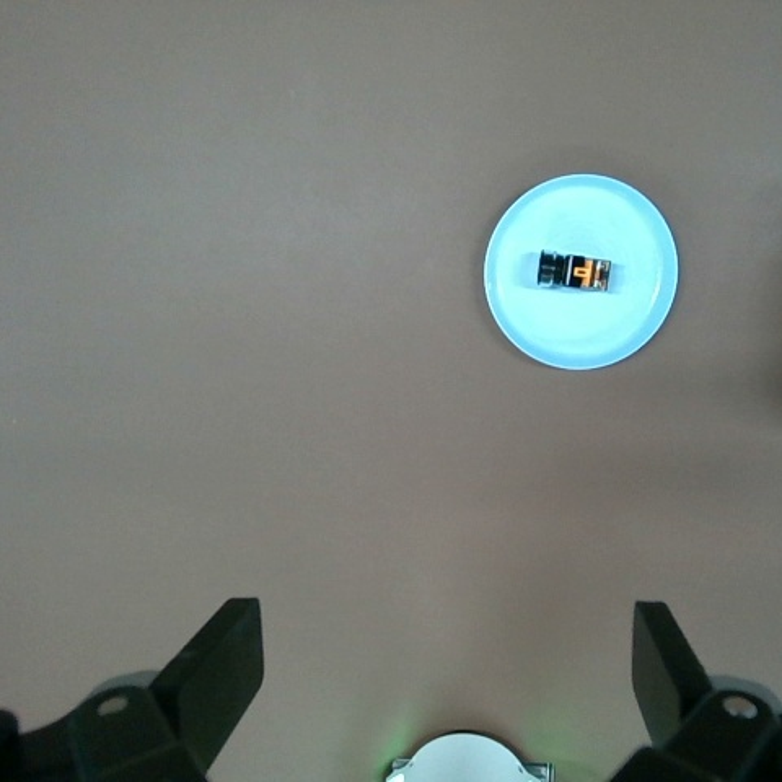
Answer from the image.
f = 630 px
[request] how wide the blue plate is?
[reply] 18.5cm.
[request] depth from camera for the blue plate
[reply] 60.9cm.
